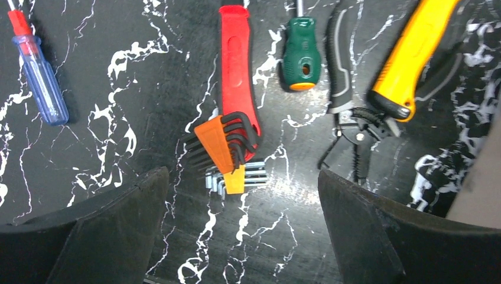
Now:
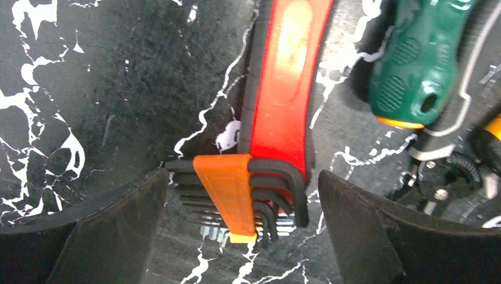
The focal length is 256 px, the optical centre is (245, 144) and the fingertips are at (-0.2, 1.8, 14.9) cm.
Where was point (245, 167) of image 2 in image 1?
[220, 121]
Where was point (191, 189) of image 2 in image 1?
[195, 149]
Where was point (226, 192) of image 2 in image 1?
[213, 141]
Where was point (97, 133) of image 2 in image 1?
[143, 125]
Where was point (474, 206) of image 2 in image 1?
[399, 149]
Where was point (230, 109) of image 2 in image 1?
[213, 101]
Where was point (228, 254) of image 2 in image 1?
[228, 207]
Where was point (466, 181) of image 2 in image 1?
[376, 126]
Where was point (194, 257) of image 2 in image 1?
[205, 212]
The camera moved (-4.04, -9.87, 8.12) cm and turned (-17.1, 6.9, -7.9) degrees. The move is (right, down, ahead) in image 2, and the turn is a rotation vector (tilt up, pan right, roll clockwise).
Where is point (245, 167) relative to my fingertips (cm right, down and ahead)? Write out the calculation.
Match in image 1: (220, 121)
Lens distortion: small
Corrected for the turn = (220, 121) rotated by (17.1, -6.9, 7.9) degrees = (194, 32)
Disparity in y = 32 − 167 = -135 px
Pixels from centre = 32 − 144 = -112 px
Depth = (focal length × move down − pixels from centre × move ahead) / disparity = (256 × (-9.87) − (-112) × 8.12) / (-135) = (-2526.72 − (-909.44)) / (-135) = -1617.28 / (-135) = 12.0 cm
Right of the camera = (x − centre x) × depth / focal length = (245 − 245) × 12.0 / 256 = 0.0 cm
Down from the camera = (y − centre y) × depth / focal length = (167 − 144) × 12.0 / 256 = 1.1 cm
Offset = (right, down, depth) − fingertips = (0.0, 1.1, 12.0) − (-0.2, 1.8, 14.9) = (0.2, -0.7, -2.9) cm
Between the fingers? no
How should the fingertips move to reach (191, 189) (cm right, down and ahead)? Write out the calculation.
Match in image 1: (195, 149)
Lens distortion: small
Corrected for the turn = (195, 149) rotated by (17.1, -6.9, 7.9) degrees = (164, 60)
Disparity in y = 60 − 189 = -129 px
Pixels from centre = 60 − 144 = -84 px
Depth = (focal length × move down − pixels from centre × move ahead) / disparity = (256 × (-9.87) − (-84) × 8.12) / (-129) = (-2526.72 − (-682.08)) / (-129) = -1844.64 / (-129) = 14.3 cm
Right of the camera = (x − centre x) × depth / focal length = (191 − 245) × 14.3 / 256 = -3.0 cm
Down from the camera = (y − centre y) × depth / focal length = (189 − 144) × 14.3 / 256 = 2.5 cm
Offset = (right, down, depth) − fingertips = (-3.0, 2.5, 14.3) − (-0.2, 1.8, 14.9) = (-2.8, 0.7, -0.6) cm
Between the fingers? maybe
